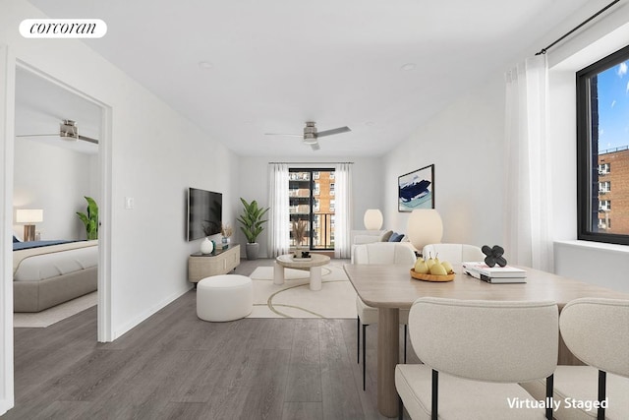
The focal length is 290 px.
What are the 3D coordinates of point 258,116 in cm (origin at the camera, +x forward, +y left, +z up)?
(412, 78, 131)

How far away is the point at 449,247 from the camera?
8.19ft

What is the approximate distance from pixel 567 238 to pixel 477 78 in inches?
67.1

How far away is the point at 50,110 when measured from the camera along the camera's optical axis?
3.92 metres

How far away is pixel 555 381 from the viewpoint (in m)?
1.14

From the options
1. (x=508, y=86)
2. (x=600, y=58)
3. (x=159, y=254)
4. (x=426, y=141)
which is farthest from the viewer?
(x=426, y=141)

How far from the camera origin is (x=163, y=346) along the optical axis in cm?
250

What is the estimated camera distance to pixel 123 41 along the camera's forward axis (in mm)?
2293

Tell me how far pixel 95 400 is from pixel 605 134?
12.5 feet

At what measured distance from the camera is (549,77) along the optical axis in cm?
228

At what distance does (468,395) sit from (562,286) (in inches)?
33.8

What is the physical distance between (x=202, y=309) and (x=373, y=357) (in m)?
1.81

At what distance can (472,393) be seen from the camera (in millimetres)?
1071

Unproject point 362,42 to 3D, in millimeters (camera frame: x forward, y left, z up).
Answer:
(2312, -376, 1318)

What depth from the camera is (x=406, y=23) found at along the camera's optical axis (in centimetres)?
207

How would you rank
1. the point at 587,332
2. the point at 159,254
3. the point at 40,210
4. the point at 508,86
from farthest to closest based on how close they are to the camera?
1. the point at 40,210
2. the point at 159,254
3. the point at 508,86
4. the point at 587,332

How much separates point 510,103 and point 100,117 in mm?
3567

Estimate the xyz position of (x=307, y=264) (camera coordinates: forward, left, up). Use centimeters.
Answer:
(410, 10, -76)

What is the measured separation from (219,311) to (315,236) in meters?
4.67

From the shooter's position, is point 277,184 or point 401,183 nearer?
point 401,183

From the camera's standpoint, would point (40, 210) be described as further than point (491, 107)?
Yes

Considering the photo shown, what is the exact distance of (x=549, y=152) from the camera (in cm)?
226

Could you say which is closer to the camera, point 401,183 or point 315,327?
point 315,327
